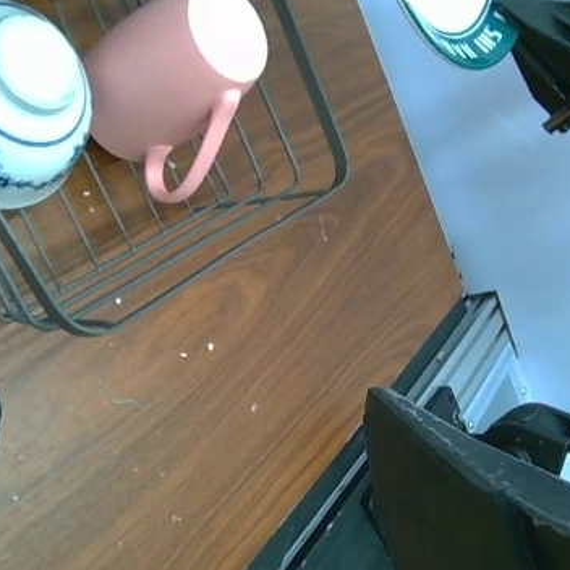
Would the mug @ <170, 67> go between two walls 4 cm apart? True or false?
False
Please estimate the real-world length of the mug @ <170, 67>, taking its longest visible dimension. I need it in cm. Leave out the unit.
12.3
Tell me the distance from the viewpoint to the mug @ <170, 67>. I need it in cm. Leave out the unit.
34.2
